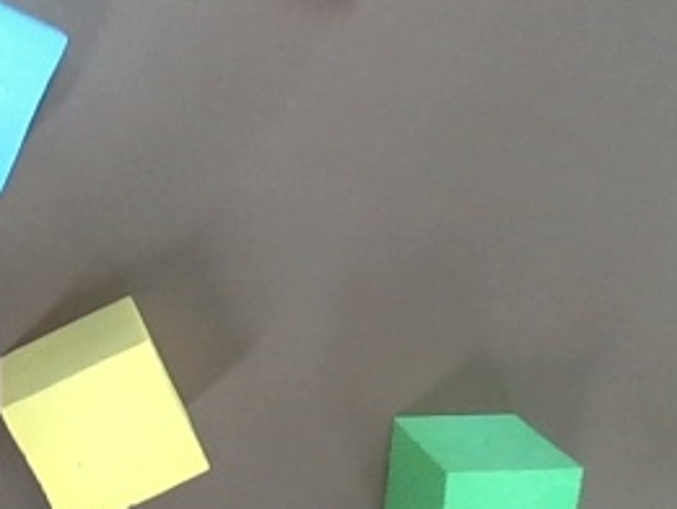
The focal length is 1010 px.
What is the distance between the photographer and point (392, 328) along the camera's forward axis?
0.47 m

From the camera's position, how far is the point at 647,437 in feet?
1.72

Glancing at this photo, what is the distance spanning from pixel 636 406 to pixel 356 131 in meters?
0.20

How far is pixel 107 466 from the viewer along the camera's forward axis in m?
0.38

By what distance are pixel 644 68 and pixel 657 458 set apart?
7.60 inches

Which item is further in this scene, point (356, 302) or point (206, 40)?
point (356, 302)

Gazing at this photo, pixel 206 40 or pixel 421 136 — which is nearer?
pixel 206 40

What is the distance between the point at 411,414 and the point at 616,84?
174mm

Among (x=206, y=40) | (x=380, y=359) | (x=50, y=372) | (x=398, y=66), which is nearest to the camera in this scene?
(x=50, y=372)

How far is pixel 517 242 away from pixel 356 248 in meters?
0.08

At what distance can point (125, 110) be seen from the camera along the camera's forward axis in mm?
405

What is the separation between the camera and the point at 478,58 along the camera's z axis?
44.8 centimetres

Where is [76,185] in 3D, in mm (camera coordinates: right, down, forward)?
(-108, -29, 406)

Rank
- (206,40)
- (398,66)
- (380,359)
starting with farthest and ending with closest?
(380,359) > (398,66) > (206,40)

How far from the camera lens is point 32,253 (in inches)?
16.01

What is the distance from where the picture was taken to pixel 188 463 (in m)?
0.39

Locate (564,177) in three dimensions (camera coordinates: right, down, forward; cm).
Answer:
(9.9, -3.4, 47.5)

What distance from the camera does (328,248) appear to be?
1.467 ft

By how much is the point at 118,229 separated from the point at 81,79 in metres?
0.07

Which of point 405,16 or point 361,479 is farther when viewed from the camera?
point 361,479

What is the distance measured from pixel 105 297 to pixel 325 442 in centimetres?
12.6

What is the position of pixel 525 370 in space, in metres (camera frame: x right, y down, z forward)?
(0.086, 0.054, 0.493)

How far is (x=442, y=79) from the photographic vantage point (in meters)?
0.45
